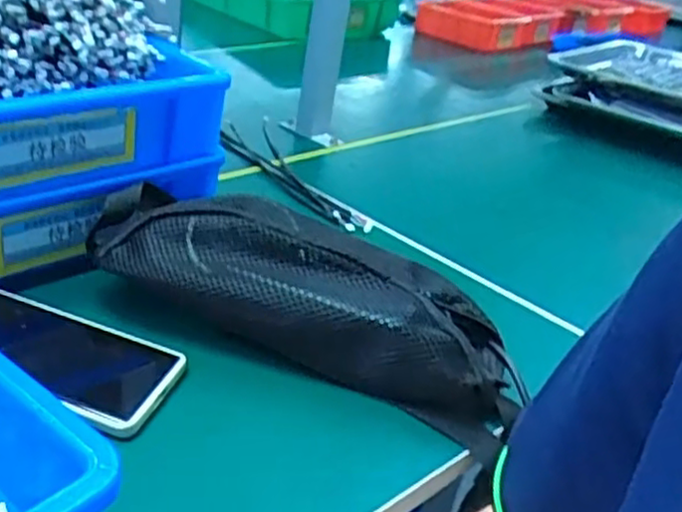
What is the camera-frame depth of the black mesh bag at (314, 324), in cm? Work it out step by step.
Edges: (107, 199), (518, 411)
Real size across the line of sight ≈ 32.4 cm
Size in the image = √((518 - 107)² + (411 - 199)²) = 462 px
Focal length ≈ 710 px
Distance from the camera = focal length · real size / size in the image = 710 · 32.4 / 462 = 49.8 cm
